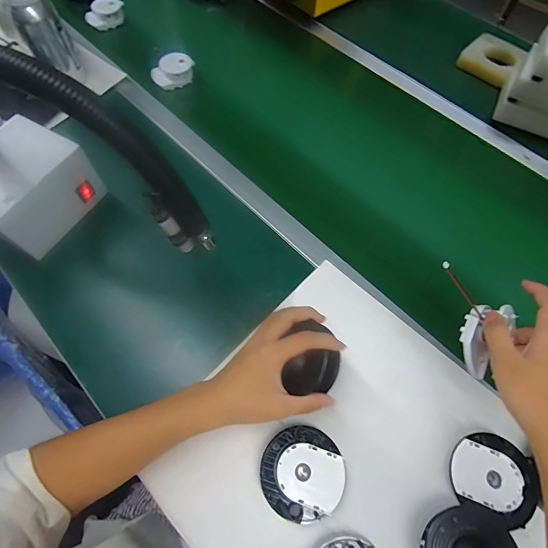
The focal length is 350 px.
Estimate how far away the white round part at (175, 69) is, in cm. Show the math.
Edge pixels: (150, 71), (193, 71)
Actual span ≈ 8.7 cm
Span in pixels = 193 − 150 = 43 px
Depth = focal length × actual span / span in pixels = 350 × 8.7 / 43 = 70.8 cm
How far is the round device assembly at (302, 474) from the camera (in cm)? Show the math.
Edge pixels: (302, 424), (303, 524)
Actual span ≈ 11.9 cm
Span in pixels = √((303 − 302)² + (524 − 424)²) = 100 px
Depth = focal length × actual span / span in pixels = 350 × 11.9 / 100 = 41.6 cm
